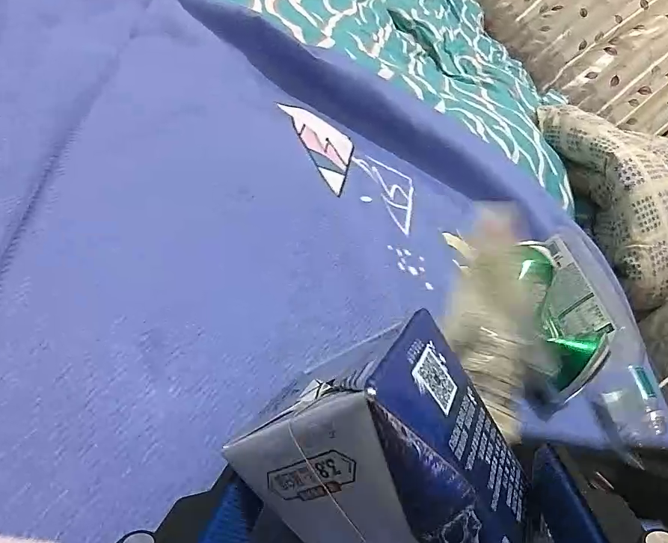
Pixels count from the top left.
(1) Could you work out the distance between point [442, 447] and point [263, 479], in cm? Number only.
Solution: 3.9
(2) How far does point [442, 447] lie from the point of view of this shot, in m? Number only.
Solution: 0.088
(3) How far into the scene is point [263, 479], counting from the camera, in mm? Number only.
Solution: 91
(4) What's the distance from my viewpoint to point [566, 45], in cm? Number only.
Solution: 140.9
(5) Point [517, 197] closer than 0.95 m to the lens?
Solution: yes
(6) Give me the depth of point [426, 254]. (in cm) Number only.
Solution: 29.7
